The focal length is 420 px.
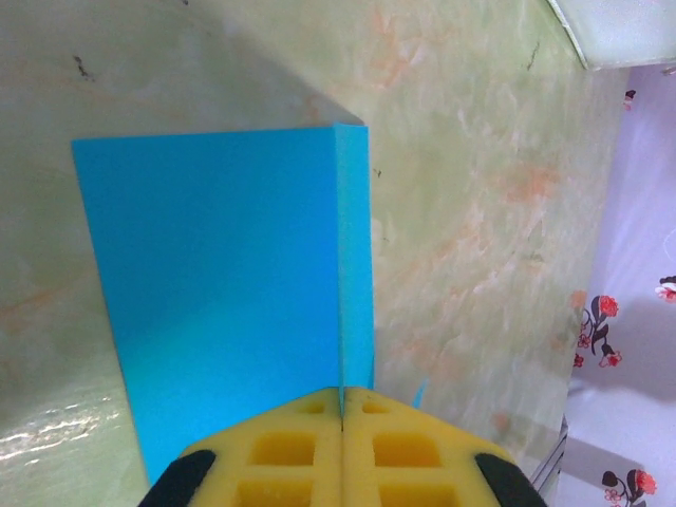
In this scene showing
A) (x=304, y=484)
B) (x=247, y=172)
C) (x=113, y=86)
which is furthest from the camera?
(x=247, y=172)

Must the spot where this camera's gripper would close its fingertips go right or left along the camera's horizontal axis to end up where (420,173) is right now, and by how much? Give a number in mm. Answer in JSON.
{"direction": "right", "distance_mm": 37}

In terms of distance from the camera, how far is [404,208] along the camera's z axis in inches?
7.28

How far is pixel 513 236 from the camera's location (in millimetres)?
300

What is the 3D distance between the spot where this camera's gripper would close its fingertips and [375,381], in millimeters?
102

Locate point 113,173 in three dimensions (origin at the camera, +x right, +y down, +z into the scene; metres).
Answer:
(-0.050, -0.018, 0.091)

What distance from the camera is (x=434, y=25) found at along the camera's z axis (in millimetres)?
179

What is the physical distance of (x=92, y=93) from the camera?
0.087m

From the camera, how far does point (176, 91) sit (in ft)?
0.328

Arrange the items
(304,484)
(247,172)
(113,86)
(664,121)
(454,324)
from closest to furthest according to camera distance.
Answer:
(304,484)
(113,86)
(247,172)
(454,324)
(664,121)

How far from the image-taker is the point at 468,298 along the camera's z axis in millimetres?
257

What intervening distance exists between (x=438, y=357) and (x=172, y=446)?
16.2 centimetres

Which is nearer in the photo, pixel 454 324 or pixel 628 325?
pixel 454 324

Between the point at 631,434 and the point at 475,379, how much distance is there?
18.15 inches

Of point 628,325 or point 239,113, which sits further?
point 628,325

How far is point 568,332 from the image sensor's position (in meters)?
0.517

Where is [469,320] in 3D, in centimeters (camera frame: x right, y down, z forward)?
(8.4, 4.3, 26.5)

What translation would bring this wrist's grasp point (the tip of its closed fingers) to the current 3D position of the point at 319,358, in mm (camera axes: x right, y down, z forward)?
(-7, 5, 40)

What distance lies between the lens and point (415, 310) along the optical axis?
208 mm

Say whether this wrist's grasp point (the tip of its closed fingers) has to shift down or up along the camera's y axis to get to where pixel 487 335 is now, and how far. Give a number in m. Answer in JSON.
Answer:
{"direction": "down", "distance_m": 0.028}

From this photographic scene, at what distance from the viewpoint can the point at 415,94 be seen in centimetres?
17.6

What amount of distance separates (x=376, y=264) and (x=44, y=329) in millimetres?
119

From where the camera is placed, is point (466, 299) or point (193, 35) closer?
point (193, 35)

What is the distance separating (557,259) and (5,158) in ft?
1.427

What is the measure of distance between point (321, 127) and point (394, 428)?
100 mm

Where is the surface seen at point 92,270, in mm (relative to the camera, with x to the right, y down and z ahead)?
(-55, 4, 93)

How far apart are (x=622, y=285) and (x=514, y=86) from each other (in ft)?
1.522
